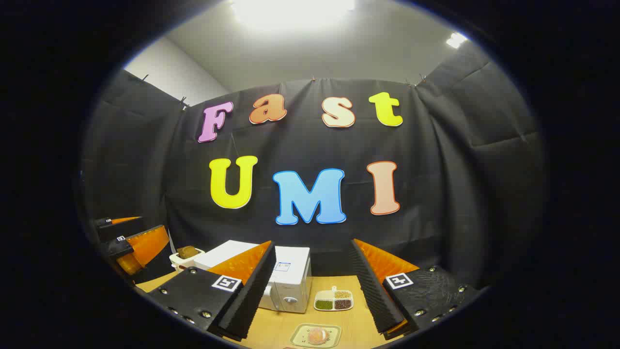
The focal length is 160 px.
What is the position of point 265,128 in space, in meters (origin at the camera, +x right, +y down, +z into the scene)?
(-0.232, -0.288, 0.735)

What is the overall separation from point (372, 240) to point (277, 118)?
0.842 m

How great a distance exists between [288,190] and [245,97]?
0.719m

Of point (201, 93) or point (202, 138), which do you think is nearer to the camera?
point (202, 138)

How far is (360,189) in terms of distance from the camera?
27.06 inches

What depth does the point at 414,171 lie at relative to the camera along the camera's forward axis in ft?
2.155

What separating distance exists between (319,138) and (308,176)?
8.38 inches

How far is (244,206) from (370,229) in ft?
2.067

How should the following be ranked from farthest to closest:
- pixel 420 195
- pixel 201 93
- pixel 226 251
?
pixel 201 93, pixel 420 195, pixel 226 251

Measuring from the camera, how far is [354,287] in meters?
0.524

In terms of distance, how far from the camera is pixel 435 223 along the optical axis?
58.4 cm

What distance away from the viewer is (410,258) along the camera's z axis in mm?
586

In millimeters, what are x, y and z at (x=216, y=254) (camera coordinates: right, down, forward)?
(-368, 338, 448)

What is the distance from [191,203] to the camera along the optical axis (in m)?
0.717

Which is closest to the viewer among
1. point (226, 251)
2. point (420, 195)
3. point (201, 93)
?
point (226, 251)

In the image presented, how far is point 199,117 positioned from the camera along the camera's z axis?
778 mm

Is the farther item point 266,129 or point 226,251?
point 266,129

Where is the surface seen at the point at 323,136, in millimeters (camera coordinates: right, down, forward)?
(62, -229, 724)

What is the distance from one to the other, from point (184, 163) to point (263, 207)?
2.116 ft

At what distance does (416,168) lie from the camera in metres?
0.656

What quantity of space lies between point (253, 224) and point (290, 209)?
0.215 metres

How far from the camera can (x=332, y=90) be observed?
75.8cm

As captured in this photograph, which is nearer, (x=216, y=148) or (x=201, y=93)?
(x=216, y=148)
